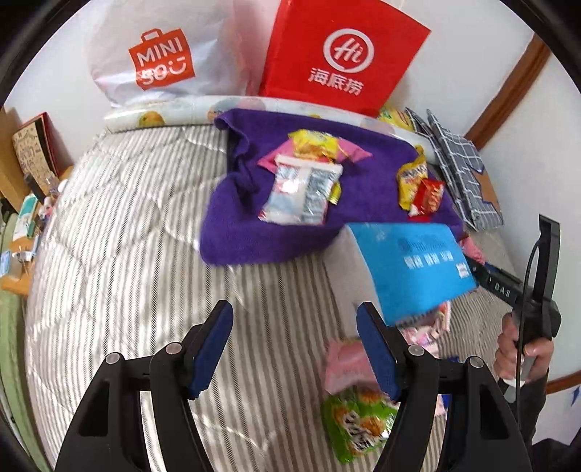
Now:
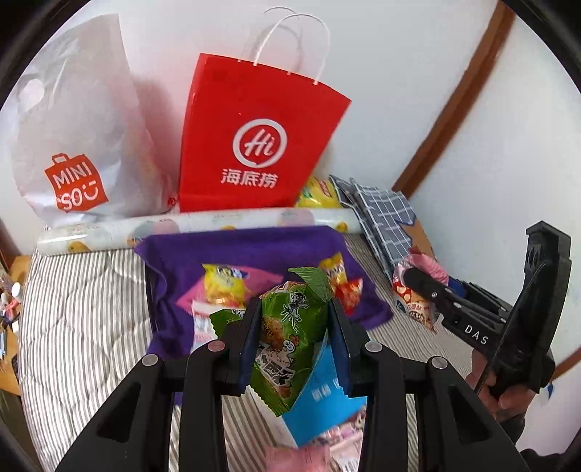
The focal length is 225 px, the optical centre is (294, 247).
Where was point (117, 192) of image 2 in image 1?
[206, 69]
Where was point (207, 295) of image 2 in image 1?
[295, 150]
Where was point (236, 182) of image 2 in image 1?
[323, 82]
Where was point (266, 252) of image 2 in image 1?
hidden
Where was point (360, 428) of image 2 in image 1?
[435, 341]
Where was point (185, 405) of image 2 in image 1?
on the gripper
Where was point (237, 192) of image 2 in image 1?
[323, 93]
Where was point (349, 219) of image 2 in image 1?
[425, 145]
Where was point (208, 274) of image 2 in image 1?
[298, 133]
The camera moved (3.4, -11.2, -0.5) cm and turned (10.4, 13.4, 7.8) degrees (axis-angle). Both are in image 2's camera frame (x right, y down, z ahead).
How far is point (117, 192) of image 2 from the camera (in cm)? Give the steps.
Same point in image 1: (206, 69)
Lens distortion: too large to triangulate
Estimated depth ≈ 22.6 cm
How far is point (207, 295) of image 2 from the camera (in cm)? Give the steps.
Same point in image 1: (295, 150)
Lens distortion: too large to triangulate
Estimated depth ≈ 23.7 cm
